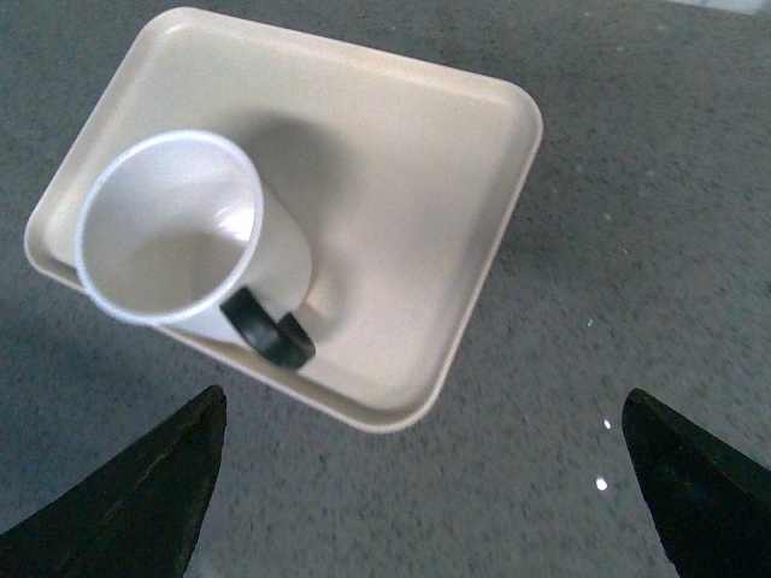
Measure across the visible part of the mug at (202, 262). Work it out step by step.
Actual size ≈ 8.5 cm
Endpoints: (183, 331), (236, 144)
Apparent size = √((236 - 183)² + (331 - 144)²) = 194 px
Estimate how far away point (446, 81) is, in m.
0.290
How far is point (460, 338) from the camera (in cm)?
25.3
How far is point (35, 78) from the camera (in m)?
0.362
